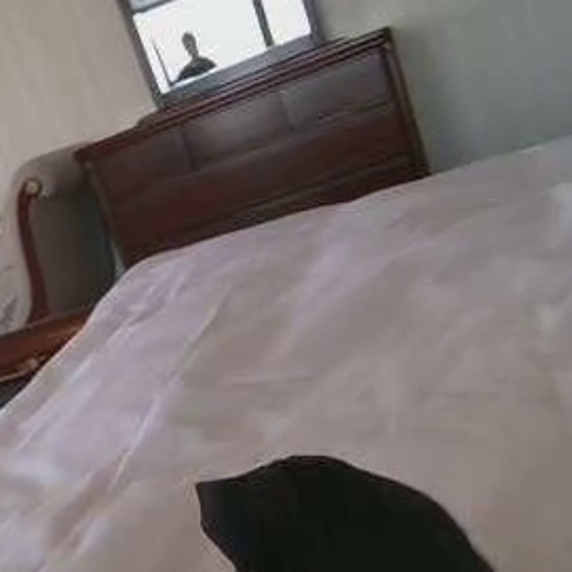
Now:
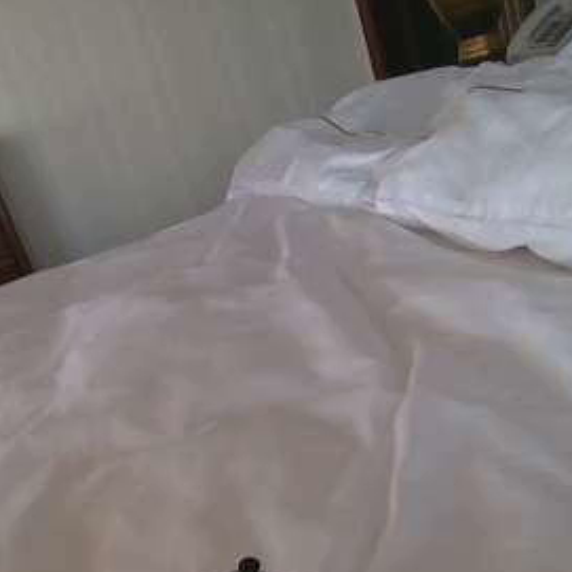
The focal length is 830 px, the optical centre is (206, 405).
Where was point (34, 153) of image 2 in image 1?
[440, 45]
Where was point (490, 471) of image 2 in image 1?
out of view
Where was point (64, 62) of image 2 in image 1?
out of view
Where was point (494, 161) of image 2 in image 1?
out of view
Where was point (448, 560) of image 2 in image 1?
out of view
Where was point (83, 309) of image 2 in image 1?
out of view
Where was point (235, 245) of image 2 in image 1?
out of view
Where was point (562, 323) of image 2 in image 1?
out of view
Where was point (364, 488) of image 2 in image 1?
out of view
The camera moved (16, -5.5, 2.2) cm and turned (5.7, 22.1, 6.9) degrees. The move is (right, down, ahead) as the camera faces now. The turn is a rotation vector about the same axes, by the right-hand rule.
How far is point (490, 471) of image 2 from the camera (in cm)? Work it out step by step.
Same point in image 1: out of view, so can't triangulate
Depth by eye ≈ 41.9 cm
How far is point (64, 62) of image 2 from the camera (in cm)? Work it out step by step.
Same point in image 1: out of view, so can't triangulate
Depth by eye ≈ 309.3 cm
